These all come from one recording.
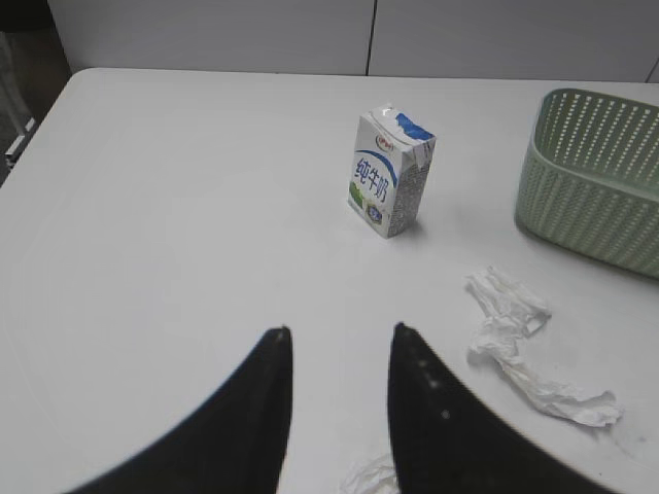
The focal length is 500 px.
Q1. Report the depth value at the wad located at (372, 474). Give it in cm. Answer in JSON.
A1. {"value_cm": 34.0}

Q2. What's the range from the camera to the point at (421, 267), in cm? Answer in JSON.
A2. {"value_cm": 47.0}

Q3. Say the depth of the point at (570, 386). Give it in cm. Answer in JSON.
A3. {"value_cm": 39.2}

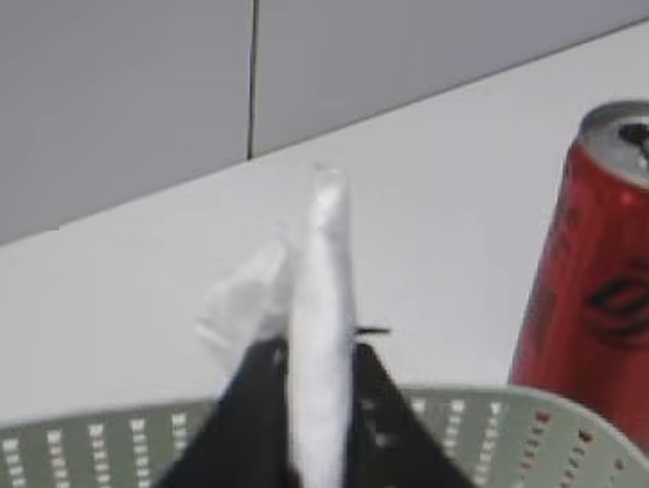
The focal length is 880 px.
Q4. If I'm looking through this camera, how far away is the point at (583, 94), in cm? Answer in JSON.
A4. {"value_cm": 58.2}

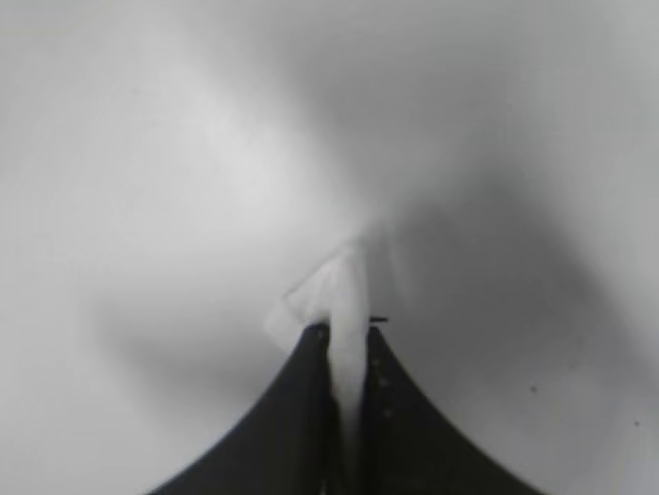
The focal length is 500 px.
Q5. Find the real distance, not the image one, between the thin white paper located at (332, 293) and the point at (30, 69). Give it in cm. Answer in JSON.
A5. {"value_cm": 8.7}

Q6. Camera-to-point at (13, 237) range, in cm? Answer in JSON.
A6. {"value_cm": 13.0}

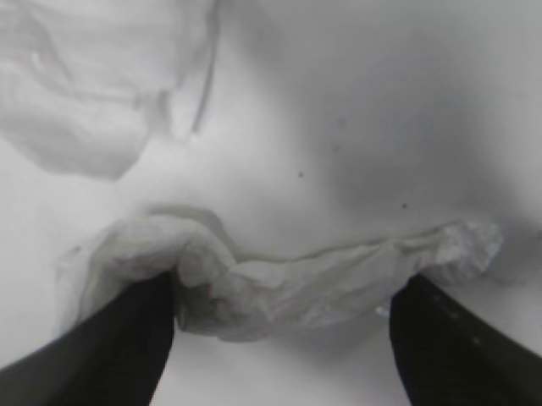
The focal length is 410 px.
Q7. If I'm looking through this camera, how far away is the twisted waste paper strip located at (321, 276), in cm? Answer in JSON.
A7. {"value_cm": 11.2}

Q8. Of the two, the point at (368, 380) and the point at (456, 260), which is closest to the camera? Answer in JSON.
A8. {"value": "point at (456, 260)"}

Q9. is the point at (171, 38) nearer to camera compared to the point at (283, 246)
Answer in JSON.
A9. {"value": true}

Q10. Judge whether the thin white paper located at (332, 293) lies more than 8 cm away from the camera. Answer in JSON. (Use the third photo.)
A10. {"value": true}

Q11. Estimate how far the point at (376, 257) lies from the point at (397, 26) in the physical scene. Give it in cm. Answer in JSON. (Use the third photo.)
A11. {"value_cm": 5.4}

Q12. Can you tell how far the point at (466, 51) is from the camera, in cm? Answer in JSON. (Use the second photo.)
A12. {"value_cm": 56.1}

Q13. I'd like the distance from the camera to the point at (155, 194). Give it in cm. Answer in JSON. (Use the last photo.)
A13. {"value_cm": 10.8}

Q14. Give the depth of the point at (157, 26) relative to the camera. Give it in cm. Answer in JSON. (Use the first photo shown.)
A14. {"value_cm": 66.2}

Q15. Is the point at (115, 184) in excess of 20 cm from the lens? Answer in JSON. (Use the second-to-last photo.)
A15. {"value": false}

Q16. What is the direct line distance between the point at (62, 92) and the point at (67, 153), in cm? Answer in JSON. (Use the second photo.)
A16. {"value_cm": 3.4}

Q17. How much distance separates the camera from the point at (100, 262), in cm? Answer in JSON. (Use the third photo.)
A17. {"value_cm": 13.1}

